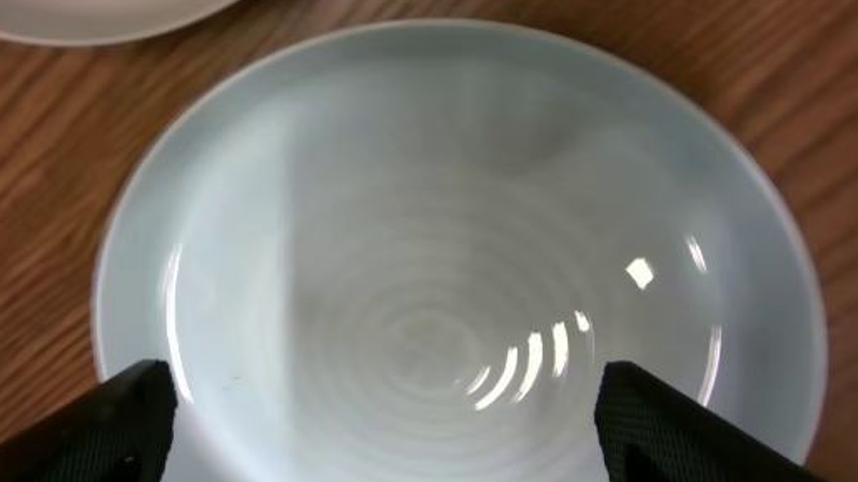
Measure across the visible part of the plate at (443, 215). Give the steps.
Real size ≈ 18.3 cm
Opposite edges: (100, 259), (806, 256)
Apparent size = sqrt((806 - 100)^2 + (259 - 256)^2) = 706 px
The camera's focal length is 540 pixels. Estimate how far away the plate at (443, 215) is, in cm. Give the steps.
Distance = focal length * real size / apparent size = 540 * 18.3 / 706 = 14.0 cm
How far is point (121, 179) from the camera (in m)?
0.159
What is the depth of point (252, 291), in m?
0.159
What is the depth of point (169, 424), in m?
0.096
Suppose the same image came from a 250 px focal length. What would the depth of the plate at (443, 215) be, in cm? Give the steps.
Distance = focal length * real size / apparent size = 250 * 18.3 / 706 = 6.5 cm
